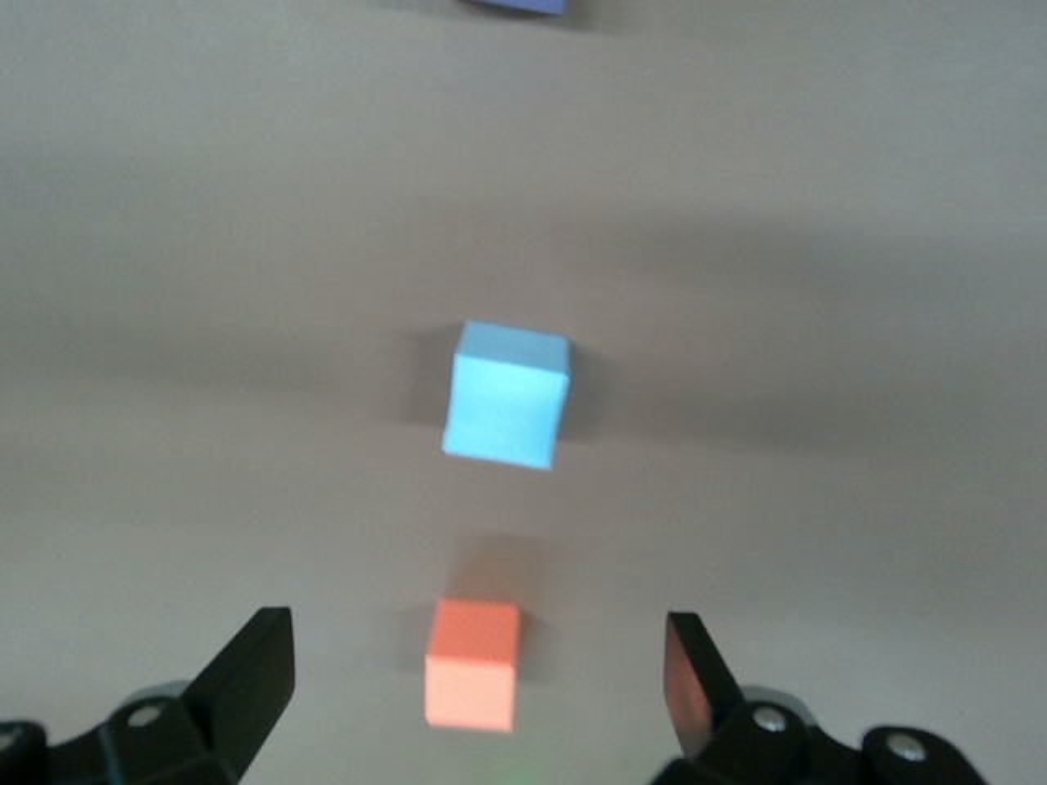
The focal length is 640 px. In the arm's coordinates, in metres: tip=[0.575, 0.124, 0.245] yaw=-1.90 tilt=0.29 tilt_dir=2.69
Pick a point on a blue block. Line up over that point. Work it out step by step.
Blue block: at (506, 396)
Spot straight below the gripper: (515, 366)
Offset right in the picture ~ -0.006 m
Offset up in the picture ~ -0.017 m
Picture right, in the arm's axes = (cos(yaw), sin(yaw)) = (cos(-1.90), sin(-1.90)) = (-0.323, -0.946)
Picture up, in the arm's axes = (-sin(yaw), cos(yaw)) = (0.946, -0.323)
Move = offset right * picture right + offset up * picture up = -0.006 * (-0.323, -0.946) + (-0.017) * (0.946, -0.323) = (-0.014, 0.011) m
Target = tip + move = (0.575, 0.124) + (-0.014, 0.011) = (0.561, 0.135) m
Distance to move = sqrt((-0.014)**2 + 0.011**2) = 0.018 m
Lined up to begin with (within 0.02 m)? 0.018 < 0.02, so yes
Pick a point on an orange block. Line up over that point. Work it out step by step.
Orange block: at (471, 663)
Spot straight below the gripper: (515, 366)
Offset right in the picture ~ -0.033 m
Offset up in the picture ~ -0.218 m
Picture right, in the arm's axes = (cos(yaw), sin(yaw)) = (cos(-1.90), sin(-1.90)) = (-0.323, -0.946)
Picture up, in the arm's axes = (-sin(yaw), cos(yaw)) = (0.946, -0.323)
Move = offset right * picture right + offset up * picture up = -0.033 * (-0.323, -0.946) + (-0.218) * (0.946, -0.323) = (-0.196, 0.102) m
Target = tip + move = (0.575, 0.124) + (-0.196, 0.102) = (0.379, 0.226) m
Distance to move = sqrt((-0.196)**2 + 0.102**2) = 0.221 m
Lined up to begin with (within 0.02 m)? 0.221 >= 0.02, so no
